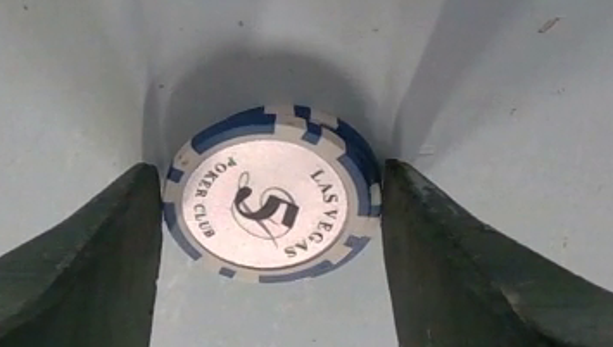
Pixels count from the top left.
The spot at (401,335) sits 0.131 m from the camera.
The depth of the spot at (149,214) is 0.130 m.
Ranking the spot at (501,106) and the spot at (33,249) by depth, the farther comes out as the spot at (501,106).
The front-to-back separation from the spot at (76,278) back to the spot at (154,25) is 0.041 m.
Going straight from the spot at (149,214) to the spot at (154,25) covers 0.033 m.
